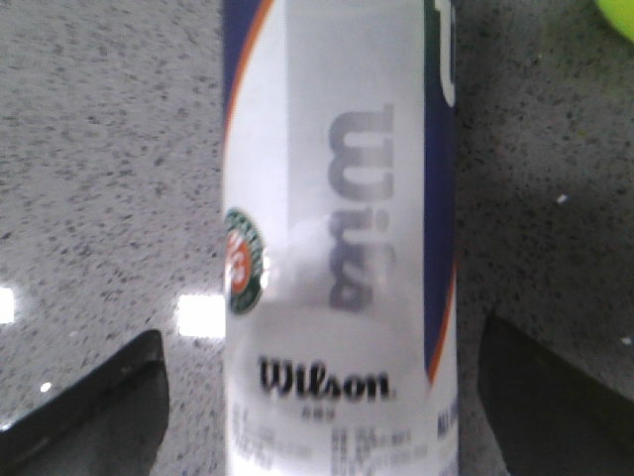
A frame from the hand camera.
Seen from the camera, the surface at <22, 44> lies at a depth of 0.224 meters.
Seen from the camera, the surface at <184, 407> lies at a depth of 0.212 meters.
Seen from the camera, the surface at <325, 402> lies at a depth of 0.126 meters.
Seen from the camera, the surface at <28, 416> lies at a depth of 0.078 meters.
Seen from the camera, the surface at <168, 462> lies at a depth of 0.214 meters.
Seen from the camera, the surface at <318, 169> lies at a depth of 0.125 meters.
